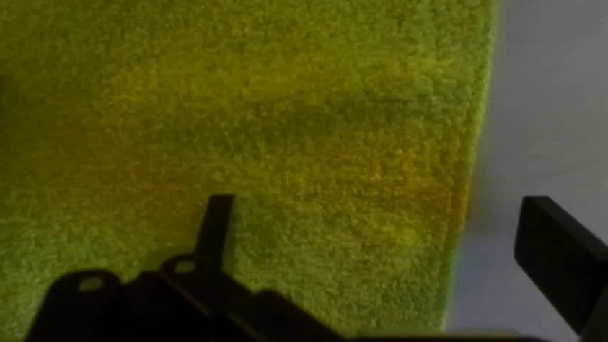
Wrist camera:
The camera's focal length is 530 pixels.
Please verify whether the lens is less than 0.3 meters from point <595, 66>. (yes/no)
Yes
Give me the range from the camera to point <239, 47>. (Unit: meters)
0.150 meters
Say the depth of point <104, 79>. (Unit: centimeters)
15.1 centimeters
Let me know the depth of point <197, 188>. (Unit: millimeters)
162 millimeters
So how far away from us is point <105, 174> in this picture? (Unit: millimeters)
159 millimeters
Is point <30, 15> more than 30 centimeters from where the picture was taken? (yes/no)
No
